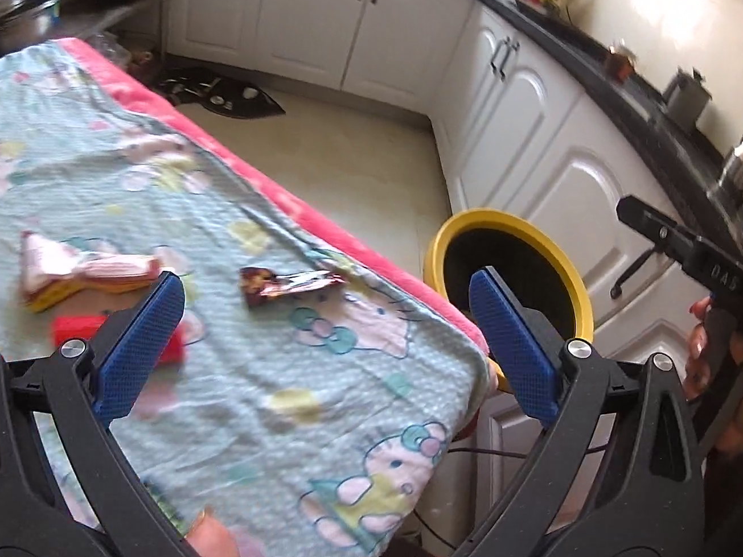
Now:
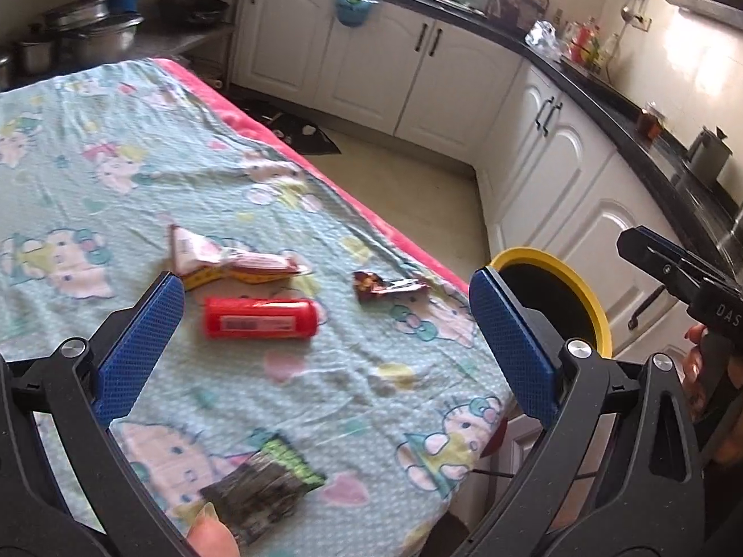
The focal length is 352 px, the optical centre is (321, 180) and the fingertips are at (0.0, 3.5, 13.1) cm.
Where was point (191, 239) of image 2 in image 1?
[41, 248]
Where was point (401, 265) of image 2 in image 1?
[306, 253]
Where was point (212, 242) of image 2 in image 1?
[68, 247]
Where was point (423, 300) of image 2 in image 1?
[336, 298]
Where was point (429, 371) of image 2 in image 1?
[342, 396]
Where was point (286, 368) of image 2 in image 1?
[152, 401]
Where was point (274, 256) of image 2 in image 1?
[137, 257]
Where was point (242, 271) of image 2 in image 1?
[97, 281]
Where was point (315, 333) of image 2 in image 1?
[187, 355]
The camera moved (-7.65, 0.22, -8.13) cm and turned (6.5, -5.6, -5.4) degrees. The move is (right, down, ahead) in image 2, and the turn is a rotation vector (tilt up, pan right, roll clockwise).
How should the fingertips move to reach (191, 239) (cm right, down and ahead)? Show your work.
Match in image 1: (41, 248)
Lens distortion: too large to triangulate
Depth ≈ 28.7 cm
Right of the camera ≈ -11.3 cm
Down from the camera ≈ 5.1 cm
From the fingertips = (right, down, depth) − fingertips = (-11.3, 5.1, 28.7) − (0.0, 3.5, 13.1) = (-11.3, 1.6, 15.6) cm
Between the fingers? no
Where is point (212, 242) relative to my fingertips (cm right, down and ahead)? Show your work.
Match in image 1: (68, 247)
Lens distortion: too large to triangulate
Depth ≈ 30.3 cm
Right of the camera ≈ -9.8 cm
Down from the camera ≈ 5.6 cm
From the fingertips = (right, down, depth) − fingertips = (-9.8, 5.6, 30.3) − (0.0, 3.5, 13.1) = (-9.8, 2.1, 17.2) cm
Between the fingers? no
